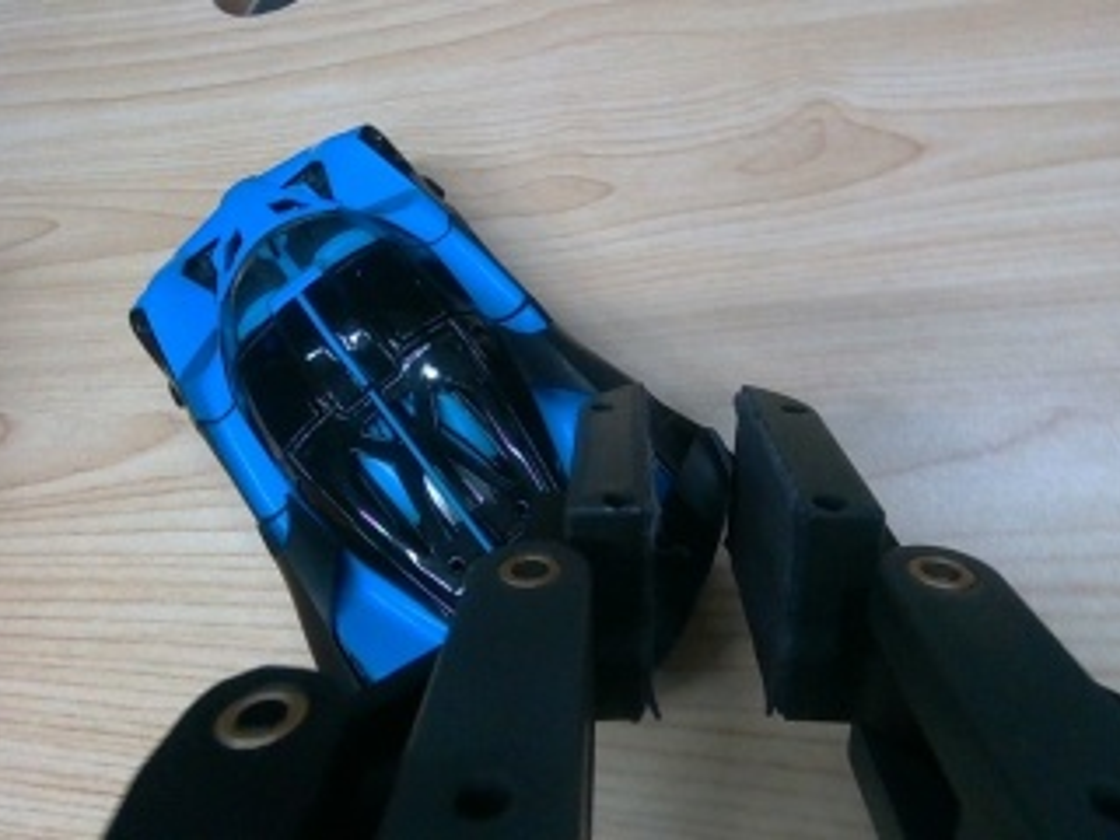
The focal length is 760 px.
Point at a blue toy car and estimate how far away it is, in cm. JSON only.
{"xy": [383, 383], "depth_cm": 10.8}
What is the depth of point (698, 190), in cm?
16.8
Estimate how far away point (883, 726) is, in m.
0.074
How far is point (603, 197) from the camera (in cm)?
17.3
